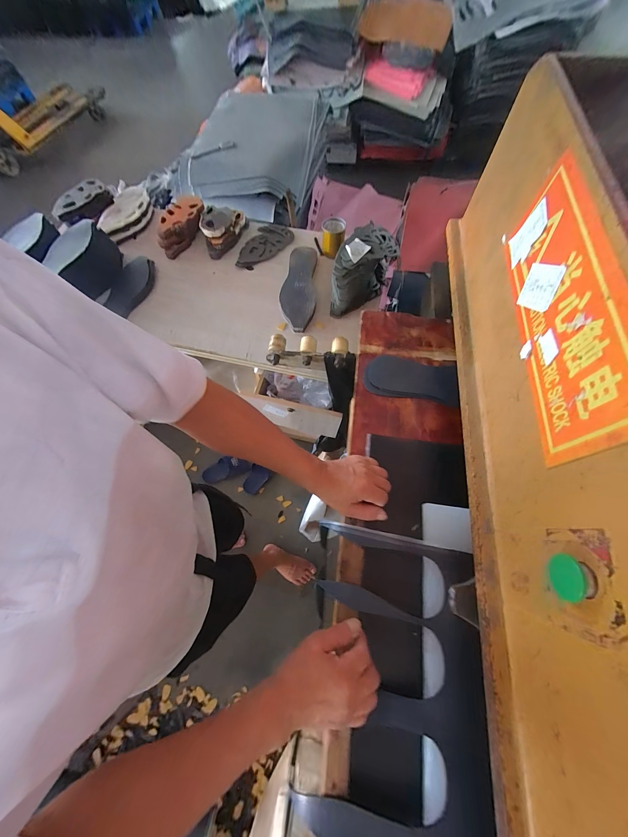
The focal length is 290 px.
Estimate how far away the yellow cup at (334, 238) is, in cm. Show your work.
Opposite edges: (334, 217), (332, 259)
Real size ≈ 13.6 cm
Size in the image = sqrt((334 - 332)^2 + (259 - 217)^2) = 42 px
Distance = focal length * real size / size in the image = 290 * 13.6 / 42 = 93.9 cm
